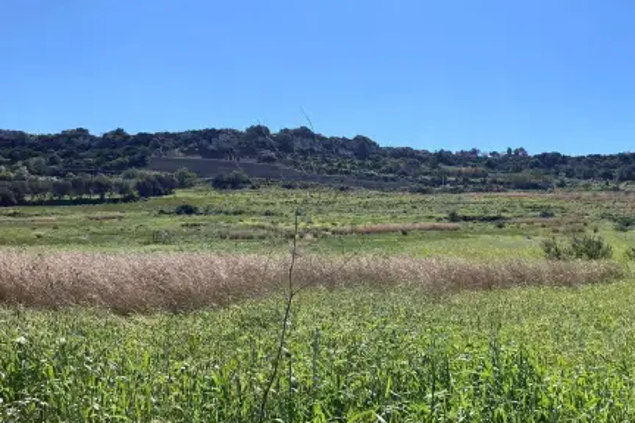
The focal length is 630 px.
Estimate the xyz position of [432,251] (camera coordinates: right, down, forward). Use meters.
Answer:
(4.76, 1.67, 25.55)

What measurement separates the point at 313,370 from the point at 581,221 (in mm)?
47861

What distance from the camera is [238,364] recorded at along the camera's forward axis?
5.87 m

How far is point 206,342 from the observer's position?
8.19 metres

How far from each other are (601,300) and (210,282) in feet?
29.2

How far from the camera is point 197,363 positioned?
609cm

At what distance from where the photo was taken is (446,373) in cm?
544

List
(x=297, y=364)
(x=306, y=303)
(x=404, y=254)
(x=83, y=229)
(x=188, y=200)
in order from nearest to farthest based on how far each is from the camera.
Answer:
(x=297, y=364) → (x=306, y=303) → (x=404, y=254) → (x=83, y=229) → (x=188, y=200)

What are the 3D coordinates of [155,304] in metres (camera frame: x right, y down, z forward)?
(-3.57, 2.07, 14.33)

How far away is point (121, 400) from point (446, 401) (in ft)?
7.93

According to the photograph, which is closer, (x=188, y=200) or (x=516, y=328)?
(x=516, y=328)

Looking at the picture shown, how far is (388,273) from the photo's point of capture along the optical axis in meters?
17.2

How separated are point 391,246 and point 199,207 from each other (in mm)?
29672

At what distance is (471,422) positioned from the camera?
4.31m

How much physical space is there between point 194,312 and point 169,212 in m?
42.4

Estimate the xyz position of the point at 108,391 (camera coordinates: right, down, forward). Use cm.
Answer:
(-161, 139, 505)

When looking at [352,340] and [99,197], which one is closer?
[352,340]

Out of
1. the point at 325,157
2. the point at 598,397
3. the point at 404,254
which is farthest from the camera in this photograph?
the point at 404,254

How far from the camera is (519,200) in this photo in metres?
72.0

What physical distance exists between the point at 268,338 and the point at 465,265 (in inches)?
447

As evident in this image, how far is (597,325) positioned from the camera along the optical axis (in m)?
9.45

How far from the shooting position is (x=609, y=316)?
405 inches

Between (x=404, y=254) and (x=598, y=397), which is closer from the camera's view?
(x=598, y=397)
